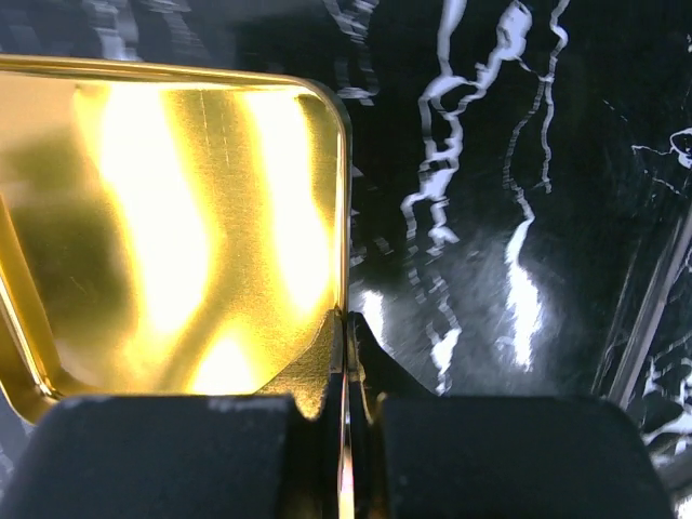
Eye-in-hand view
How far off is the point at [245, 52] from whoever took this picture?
The depth is 22.7 centimeters.
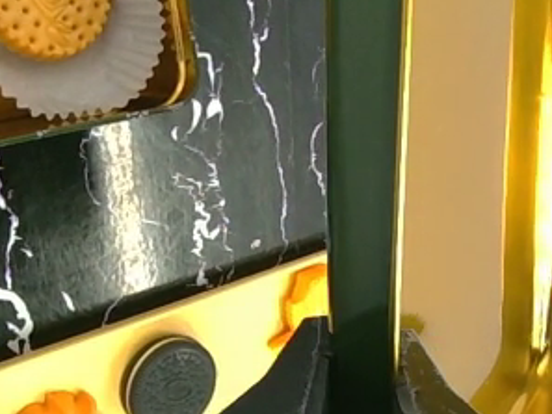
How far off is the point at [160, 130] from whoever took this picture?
The depth is 33.0 centimeters.
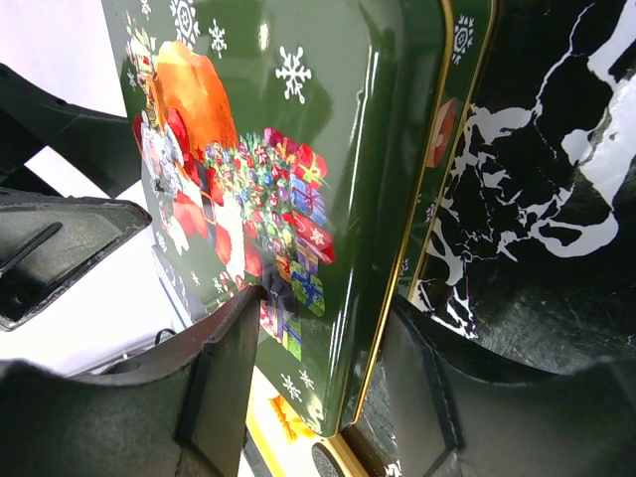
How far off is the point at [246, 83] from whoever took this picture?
The depth is 11.2 centimeters.
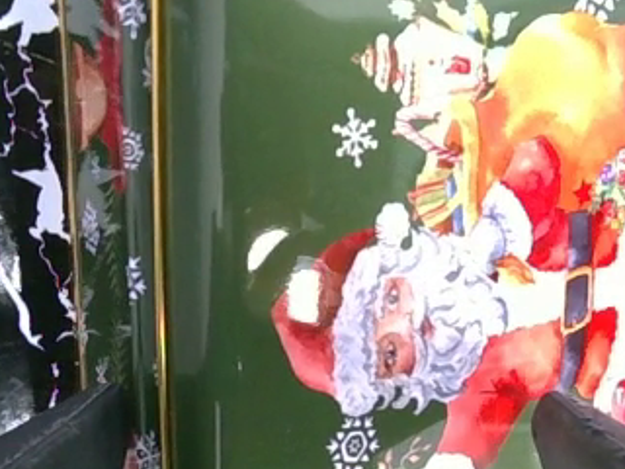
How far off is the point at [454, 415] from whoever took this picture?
The depth is 15.0 centimeters.
